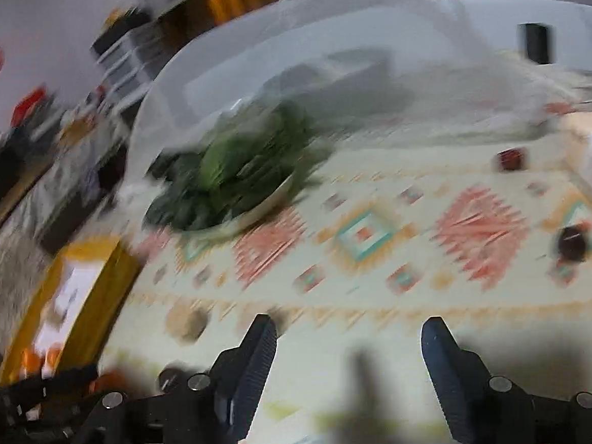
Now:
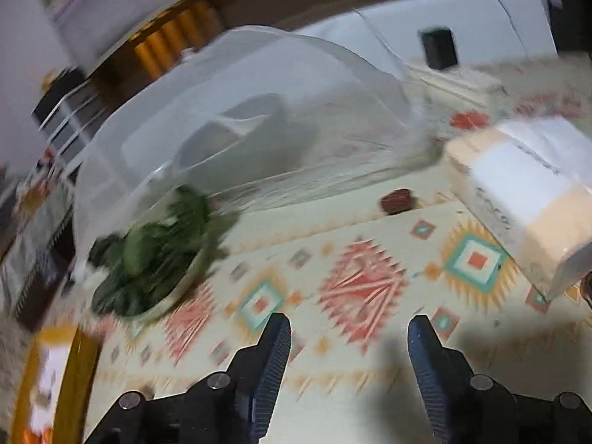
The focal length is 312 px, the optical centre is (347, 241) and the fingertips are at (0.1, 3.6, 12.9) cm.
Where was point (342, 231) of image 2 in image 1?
[455, 177]
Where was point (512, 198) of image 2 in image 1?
out of view
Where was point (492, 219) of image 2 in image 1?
out of view
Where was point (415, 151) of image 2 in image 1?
[529, 120]
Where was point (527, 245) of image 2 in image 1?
out of view
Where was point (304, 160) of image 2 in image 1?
[407, 112]
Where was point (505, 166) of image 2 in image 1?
out of view
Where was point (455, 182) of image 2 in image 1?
[569, 151]
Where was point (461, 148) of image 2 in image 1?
[581, 120]
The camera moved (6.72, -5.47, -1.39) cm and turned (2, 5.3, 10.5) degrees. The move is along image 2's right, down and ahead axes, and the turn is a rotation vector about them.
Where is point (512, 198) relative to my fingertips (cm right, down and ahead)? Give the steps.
Same point in image 1: out of view, so can't triangulate
Depth ≈ 18.1 cm
Right of the camera ≈ 10.7 cm
Down from the camera ≈ -2.8 cm
From the fingertips = (right, down, depth) - fingertips = (10.7, -2.8, 18.1) - (0.1, 3.6, 12.9) = (10.6, -6.4, 5.2) cm
Would closing now pinch that exact spot? no
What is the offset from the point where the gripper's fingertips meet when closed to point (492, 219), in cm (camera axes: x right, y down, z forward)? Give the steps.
Same point in image 1: out of view, so can't triangulate
Depth ≈ 20.8 cm
Right of the camera ≈ 10.5 cm
Down from the camera ≈ -1.6 cm
From the fingertips = (right, down, depth) - fingertips = (10.5, -1.6, 20.8) - (0.1, 3.6, 12.9) = (10.4, -5.2, 7.9) cm
Would closing now pinch that exact spot? no
